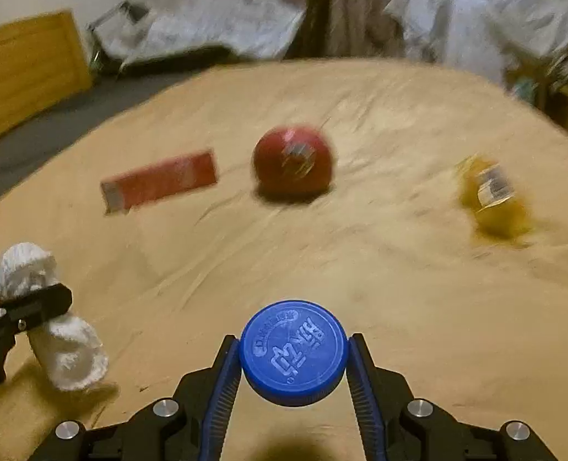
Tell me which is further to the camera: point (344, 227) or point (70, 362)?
point (344, 227)

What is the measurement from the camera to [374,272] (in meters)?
0.236

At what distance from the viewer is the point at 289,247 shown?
26.3cm

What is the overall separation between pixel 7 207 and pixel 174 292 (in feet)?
1.462

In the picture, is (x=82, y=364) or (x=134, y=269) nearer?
(x=82, y=364)

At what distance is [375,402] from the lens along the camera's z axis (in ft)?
0.262

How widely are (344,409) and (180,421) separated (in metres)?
0.116

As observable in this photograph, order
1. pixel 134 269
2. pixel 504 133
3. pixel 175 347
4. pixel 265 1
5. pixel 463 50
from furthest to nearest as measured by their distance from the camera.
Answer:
pixel 265 1
pixel 463 50
pixel 504 133
pixel 134 269
pixel 175 347

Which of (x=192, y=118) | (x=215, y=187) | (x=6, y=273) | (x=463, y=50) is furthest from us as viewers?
(x=463, y=50)

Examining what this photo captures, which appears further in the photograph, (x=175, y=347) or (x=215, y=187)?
(x=215, y=187)

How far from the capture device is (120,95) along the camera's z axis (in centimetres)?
111.6

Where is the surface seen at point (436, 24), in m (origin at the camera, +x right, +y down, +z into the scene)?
(0.867, -1.219, 1.543)

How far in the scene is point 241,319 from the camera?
21.0 cm

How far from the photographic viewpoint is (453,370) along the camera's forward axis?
0.545ft

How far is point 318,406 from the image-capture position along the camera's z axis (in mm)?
162

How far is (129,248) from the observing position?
28.1cm

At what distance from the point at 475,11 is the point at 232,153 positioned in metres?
1.744

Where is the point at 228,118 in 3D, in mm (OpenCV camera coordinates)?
(-105, -215, 615)

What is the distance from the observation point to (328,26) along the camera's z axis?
6.821ft

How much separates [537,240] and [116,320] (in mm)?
364

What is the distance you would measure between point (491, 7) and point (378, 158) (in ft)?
5.619

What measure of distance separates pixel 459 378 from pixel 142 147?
557mm

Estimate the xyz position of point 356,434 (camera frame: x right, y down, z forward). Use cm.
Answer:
(3.7, 10.4, 14.7)
